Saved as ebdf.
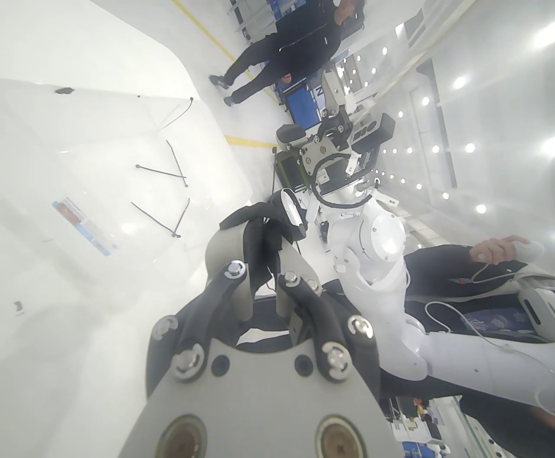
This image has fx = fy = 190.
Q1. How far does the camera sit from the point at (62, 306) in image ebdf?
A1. Roughly 19.0 cm from the viewpoint.

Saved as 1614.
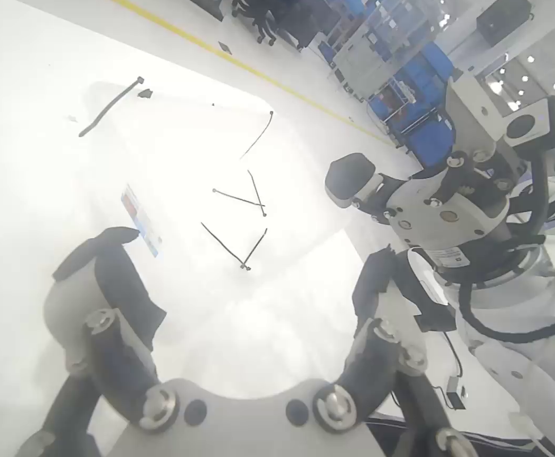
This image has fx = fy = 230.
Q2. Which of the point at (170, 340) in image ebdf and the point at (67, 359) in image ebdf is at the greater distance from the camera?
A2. That's the point at (67, 359) in image ebdf.

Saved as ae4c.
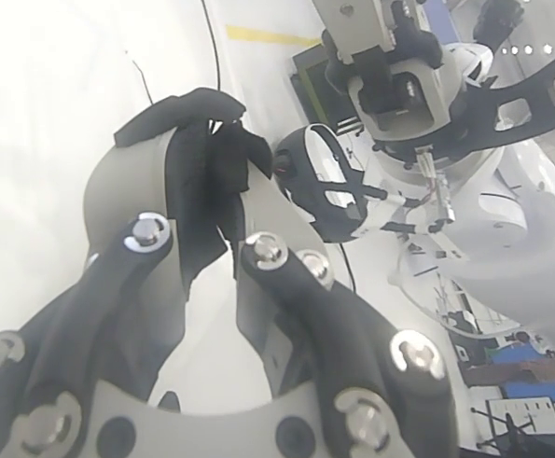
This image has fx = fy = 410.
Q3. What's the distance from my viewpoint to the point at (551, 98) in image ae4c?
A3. I'd say 23.0 cm.

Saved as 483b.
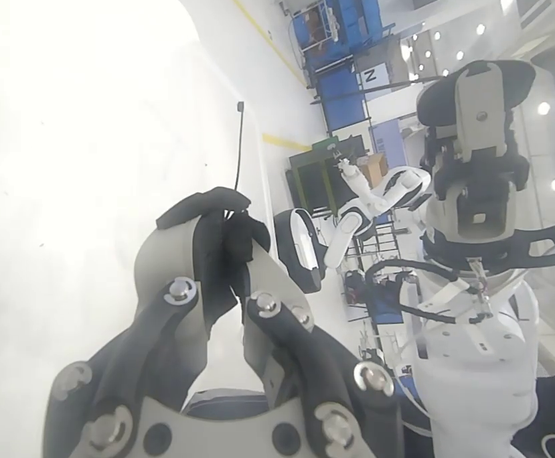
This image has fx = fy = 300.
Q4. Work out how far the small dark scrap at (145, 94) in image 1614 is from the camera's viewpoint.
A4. Depth: 35.5 cm.

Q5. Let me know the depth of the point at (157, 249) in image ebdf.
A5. Roughly 29.8 cm from the viewpoint.

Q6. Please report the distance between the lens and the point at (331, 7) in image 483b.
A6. Maybe 559.1 cm.

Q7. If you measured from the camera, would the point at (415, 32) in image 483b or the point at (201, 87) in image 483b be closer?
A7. That would be the point at (201, 87) in image 483b.

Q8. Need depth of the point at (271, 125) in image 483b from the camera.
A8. Maybe 345.9 cm.

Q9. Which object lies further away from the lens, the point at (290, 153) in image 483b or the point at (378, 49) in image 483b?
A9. My answer is the point at (378, 49) in image 483b.

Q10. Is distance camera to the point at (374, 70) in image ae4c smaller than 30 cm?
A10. yes

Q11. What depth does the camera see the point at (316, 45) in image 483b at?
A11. The point at (316, 45) in image 483b sits about 588.8 cm away.

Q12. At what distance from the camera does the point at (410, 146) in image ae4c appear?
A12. Approximately 25.9 cm.

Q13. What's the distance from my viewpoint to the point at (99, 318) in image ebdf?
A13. Maybe 21.2 cm.

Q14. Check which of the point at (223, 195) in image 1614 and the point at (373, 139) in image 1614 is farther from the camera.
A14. My answer is the point at (373, 139) in image 1614.

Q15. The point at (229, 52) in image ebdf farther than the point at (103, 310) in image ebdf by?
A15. Just about 277.5 cm.

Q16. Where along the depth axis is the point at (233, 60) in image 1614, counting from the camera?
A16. It's 231.2 cm away.

